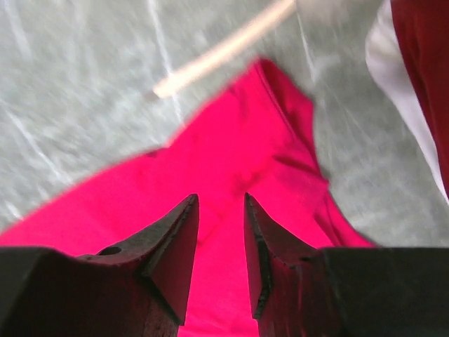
### If I'm looking through this camera, how far away is the darker red t-shirt @ (421, 63)? Answer in inches. Reply in plain English.
5.6 in.

### Teleop check — nudging the hand 2 in forward, would it still be short of the pale thin stick @ (224, 49)? (Y/N)
Y

### Which way is the darker red t-shirt @ (421, 63) from the fingertips, left or right, and how far? Answer in inches. Reply in plain English.
Approximately 4.1 in right.

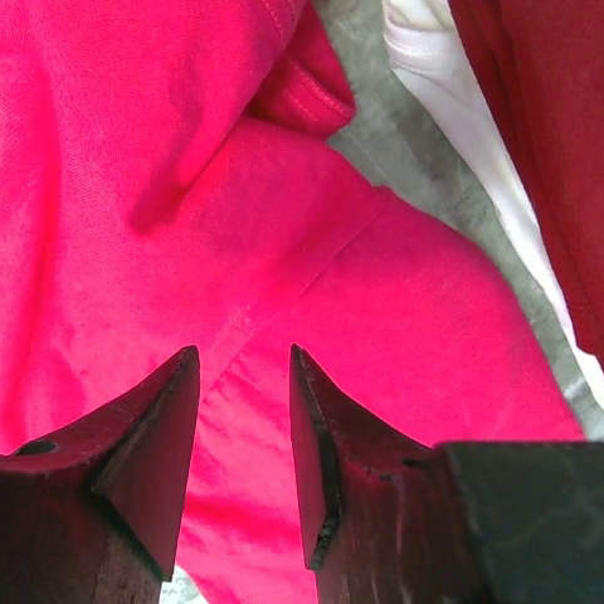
### If I'm looking through this camera, how far away is the crimson cloth @ (74, 227)? Answer in inches. Reply in plain English.
6.9 in.

### Teleop check — nudging the hand 2 in forward, would it still be short of the white strip @ (452, 101)? (Y/N)
Y

### Which way is the crimson cloth @ (74, 227) from the fingertips, left or right, and how far? Answer in inches. Reply in plain English.
Approximately 2.4 in left.

